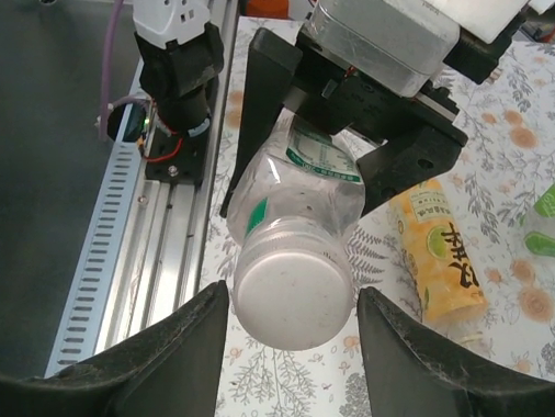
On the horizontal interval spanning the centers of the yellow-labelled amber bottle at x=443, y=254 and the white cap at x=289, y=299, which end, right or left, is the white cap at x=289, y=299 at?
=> left
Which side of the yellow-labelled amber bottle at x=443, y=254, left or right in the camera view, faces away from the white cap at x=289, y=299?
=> right
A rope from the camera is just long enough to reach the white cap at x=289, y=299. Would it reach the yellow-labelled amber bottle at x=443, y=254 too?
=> no
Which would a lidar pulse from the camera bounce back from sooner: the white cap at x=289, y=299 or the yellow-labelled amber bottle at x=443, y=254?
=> the white cap
